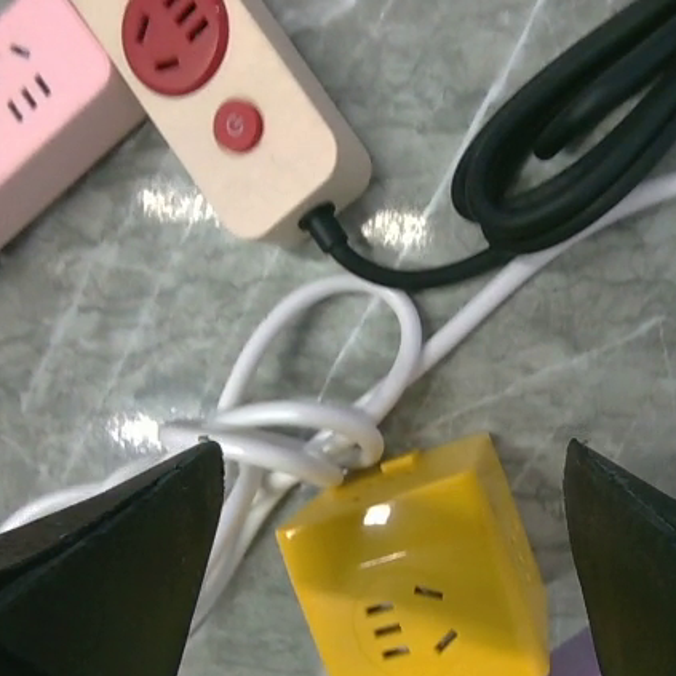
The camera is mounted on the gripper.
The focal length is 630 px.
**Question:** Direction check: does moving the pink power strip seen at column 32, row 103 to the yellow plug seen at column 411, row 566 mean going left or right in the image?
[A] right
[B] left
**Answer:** A

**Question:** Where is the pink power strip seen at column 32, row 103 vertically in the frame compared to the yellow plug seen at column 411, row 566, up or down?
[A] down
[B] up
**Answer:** B

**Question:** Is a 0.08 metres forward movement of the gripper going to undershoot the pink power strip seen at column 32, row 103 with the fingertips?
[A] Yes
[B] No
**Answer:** A

